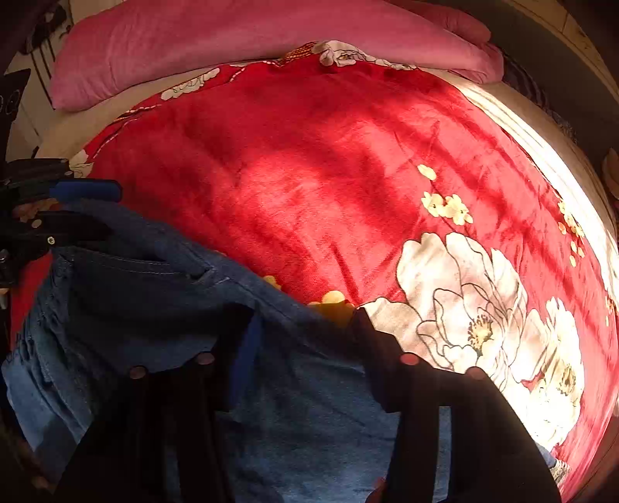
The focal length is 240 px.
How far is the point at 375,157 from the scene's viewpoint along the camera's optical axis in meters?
0.167

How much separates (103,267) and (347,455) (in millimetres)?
173

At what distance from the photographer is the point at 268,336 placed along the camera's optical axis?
10.9 centimetres

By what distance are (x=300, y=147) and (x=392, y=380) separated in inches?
6.18

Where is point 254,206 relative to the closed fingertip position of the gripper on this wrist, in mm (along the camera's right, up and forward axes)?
(-33, 65, 9)

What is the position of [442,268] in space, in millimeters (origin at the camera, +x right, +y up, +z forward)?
(83, -8, 131)

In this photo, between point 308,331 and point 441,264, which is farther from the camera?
point 441,264

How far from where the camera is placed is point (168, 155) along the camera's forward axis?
16.4 centimetres

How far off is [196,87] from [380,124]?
233 millimetres

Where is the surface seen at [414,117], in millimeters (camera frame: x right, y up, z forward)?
(116, 148, 207)

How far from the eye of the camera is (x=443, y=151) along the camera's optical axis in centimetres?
18.7

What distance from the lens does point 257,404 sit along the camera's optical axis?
3.76 inches

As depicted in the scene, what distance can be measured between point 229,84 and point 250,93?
4.8 cm

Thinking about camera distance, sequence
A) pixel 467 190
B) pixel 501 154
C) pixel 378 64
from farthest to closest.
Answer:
pixel 378 64, pixel 501 154, pixel 467 190

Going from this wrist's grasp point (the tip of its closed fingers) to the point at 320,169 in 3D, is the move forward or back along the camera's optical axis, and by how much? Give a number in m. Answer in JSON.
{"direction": "forward", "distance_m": 0.024}

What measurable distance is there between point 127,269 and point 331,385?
12.7 cm

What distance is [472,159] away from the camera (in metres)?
0.188

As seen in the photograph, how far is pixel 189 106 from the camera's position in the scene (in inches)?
7.35

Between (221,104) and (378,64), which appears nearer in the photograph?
(221,104)

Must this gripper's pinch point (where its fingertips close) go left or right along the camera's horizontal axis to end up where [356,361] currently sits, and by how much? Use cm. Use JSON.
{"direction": "right", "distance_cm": 2.2}

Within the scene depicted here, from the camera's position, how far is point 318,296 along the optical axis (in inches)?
4.75

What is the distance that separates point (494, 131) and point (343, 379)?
360mm

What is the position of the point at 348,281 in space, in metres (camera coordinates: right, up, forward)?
(0.022, -0.014, 0.124)

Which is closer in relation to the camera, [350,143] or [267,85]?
[350,143]

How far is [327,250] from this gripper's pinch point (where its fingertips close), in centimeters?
4.0

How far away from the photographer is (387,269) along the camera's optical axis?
0.422 ft

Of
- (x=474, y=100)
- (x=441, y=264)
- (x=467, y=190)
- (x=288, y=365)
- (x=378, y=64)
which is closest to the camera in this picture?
(x=288, y=365)
